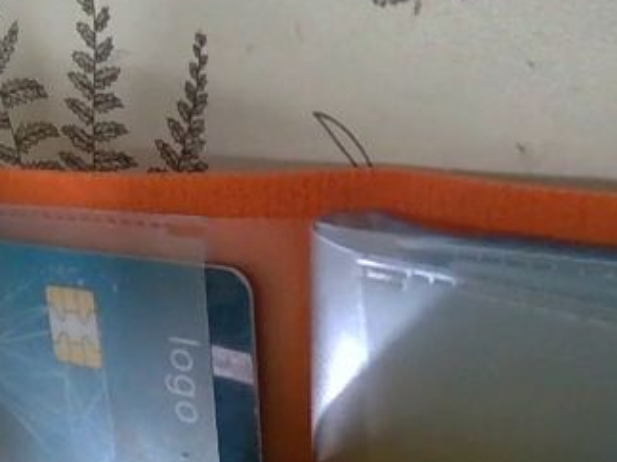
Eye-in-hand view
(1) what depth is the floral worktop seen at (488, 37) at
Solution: 7 centimetres.
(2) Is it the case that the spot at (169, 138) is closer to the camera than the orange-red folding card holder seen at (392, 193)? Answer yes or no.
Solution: no
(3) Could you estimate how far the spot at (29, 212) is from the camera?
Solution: About 10 centimetres.
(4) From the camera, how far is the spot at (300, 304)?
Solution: 8 centimetres or so.
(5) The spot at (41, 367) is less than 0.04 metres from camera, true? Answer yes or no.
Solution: no
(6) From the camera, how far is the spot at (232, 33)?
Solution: Depth: 9 centimetres.
